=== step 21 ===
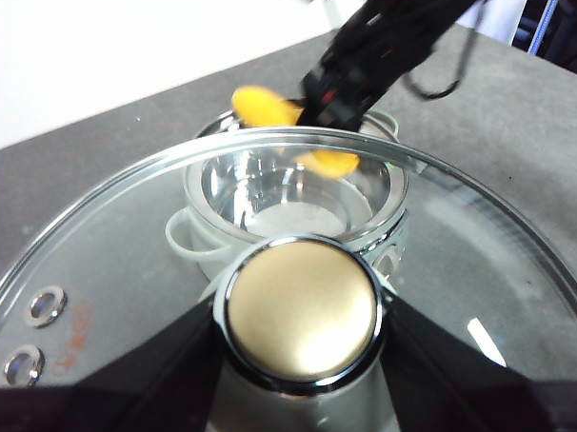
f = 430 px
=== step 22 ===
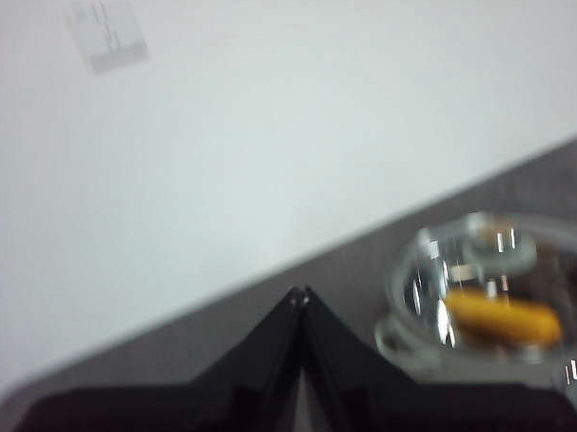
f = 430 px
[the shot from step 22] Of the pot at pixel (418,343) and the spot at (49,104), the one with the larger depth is the spot at (49,104).
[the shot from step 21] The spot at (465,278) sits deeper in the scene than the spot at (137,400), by 44 centimeters.
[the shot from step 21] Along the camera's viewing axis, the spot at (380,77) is 36 centimeters out.
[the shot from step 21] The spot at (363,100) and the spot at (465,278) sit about 27 centimeters from each other.
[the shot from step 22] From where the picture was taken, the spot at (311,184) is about 83 centimeters away.
